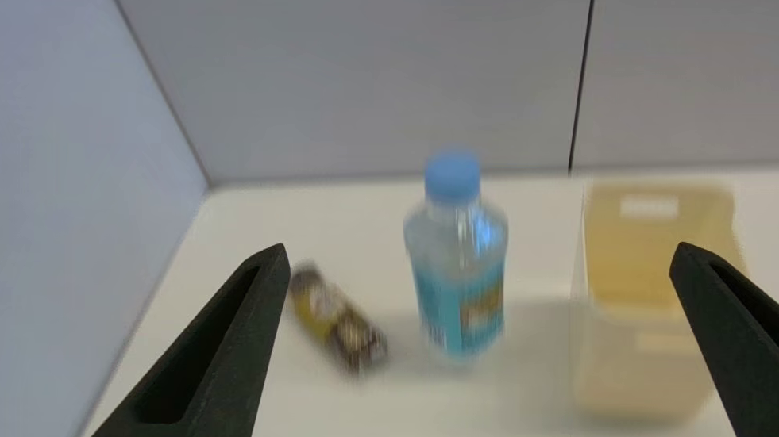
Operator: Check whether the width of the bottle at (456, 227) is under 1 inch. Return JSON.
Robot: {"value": false}
